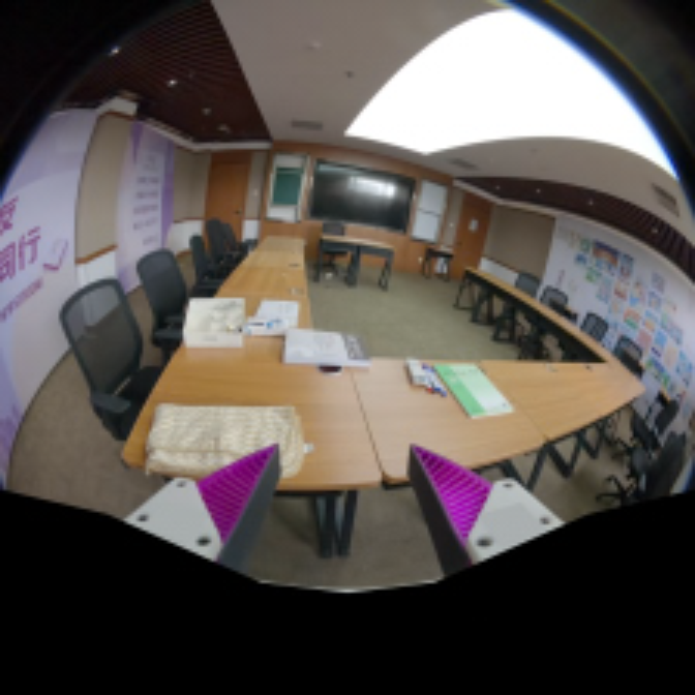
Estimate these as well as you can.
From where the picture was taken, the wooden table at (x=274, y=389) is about 0.722 meters away.
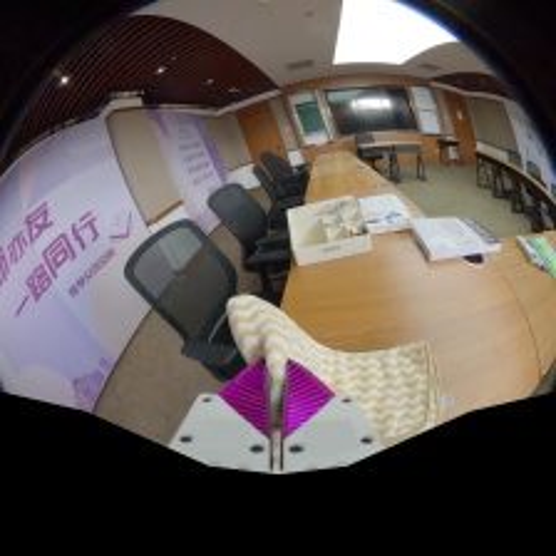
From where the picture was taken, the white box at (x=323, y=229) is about 0.623 meters away.
